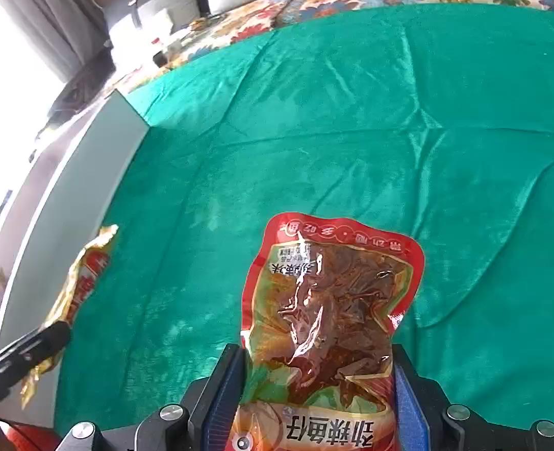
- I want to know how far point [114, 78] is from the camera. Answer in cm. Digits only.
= 132.8
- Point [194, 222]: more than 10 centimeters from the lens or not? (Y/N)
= Y.
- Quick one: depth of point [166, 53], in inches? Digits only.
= 38.9
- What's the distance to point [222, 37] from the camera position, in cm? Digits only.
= 87.9
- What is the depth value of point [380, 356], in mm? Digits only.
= 99
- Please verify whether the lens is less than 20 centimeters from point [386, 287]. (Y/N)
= Y.
